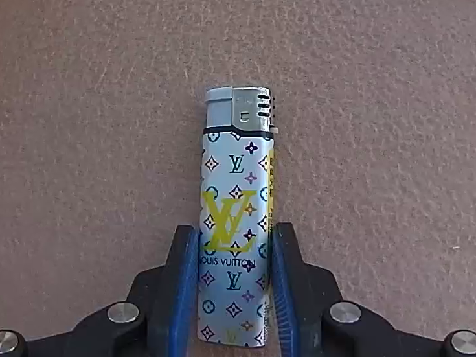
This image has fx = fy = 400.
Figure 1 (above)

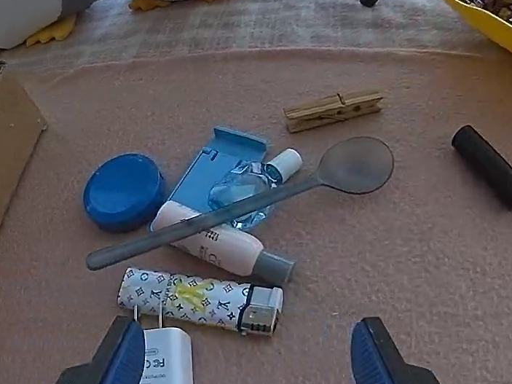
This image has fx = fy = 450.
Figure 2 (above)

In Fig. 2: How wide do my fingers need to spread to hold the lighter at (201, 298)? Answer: approximately 2 cm
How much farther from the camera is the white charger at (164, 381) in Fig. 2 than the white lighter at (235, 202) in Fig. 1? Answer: 6 cm
